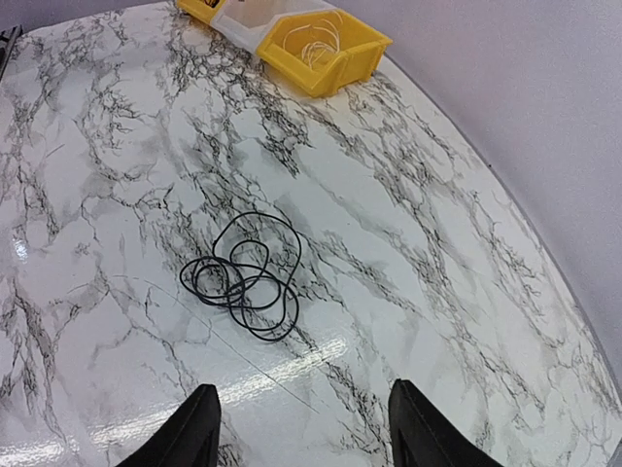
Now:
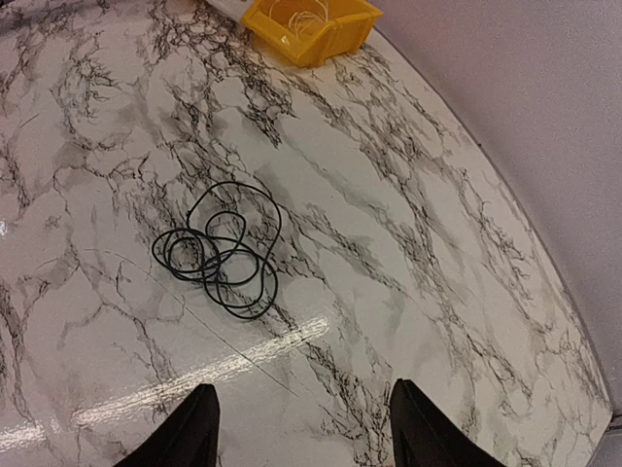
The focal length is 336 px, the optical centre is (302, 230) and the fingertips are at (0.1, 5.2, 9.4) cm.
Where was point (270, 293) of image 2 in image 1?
[292, 316]
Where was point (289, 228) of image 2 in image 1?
[308, 254]
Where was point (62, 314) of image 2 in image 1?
[93, 336]
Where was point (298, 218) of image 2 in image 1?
[317, 245]
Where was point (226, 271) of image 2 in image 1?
[249, 296]
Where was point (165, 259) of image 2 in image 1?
[192, 285]
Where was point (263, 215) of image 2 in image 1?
[284, 243]
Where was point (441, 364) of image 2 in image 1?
[455, 380]
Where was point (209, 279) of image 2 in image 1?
[234, 304]
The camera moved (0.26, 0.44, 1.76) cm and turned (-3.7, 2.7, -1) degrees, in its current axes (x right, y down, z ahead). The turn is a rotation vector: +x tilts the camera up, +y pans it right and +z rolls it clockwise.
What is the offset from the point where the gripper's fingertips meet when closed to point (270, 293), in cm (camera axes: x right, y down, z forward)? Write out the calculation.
Same point in image 1: (292, 316)
Lens distortion: small
Corrected for the turn = (292, 316) rotated by (3.7, -2.7, 1) degrees = (275, 293)
Shift in x = 275 − 270 = 5 px, too small to triangulate
Estimated depth ≈ 27.3 cm
Right of the camera = (x − centre x) × depth / focal length = (270 − 302) × 27.3 / 336 = -2.6 cm
Down from the camera = (y − centre y) × depth / focal length = (293 − 230) × 27.3 / 336 = 5.1 cm
Offset = (right, down, depth) − fingertips = (-2.6, 5.1, 27.3) − (0.1, 5.2, 9.4) = (-2.7, -0.1, 17.9) cm
Between the fingers? no
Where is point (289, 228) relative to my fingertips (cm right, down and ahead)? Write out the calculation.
Same point in image 1: (308, 254)
Lens distortion: small
Corrected for the turn = (308, 254) rotated by (3.7, -2.7, 1) degrees = (292, 232)
Shift in y = 232 − 228 = 4 px, too small to triangulate
Estimated depth ≈ 30.5 cm
Right of the camera ≈ -1.3 cm
Down from the camera ≈ -0.3 cm
Offset = (right, down, depth) − fingertips = (-1.3, -0.3, 30.5) − (0.1, 5.2, 9.4) = (-1.4, -5.5, 21.1) cm
Between the fingers? no
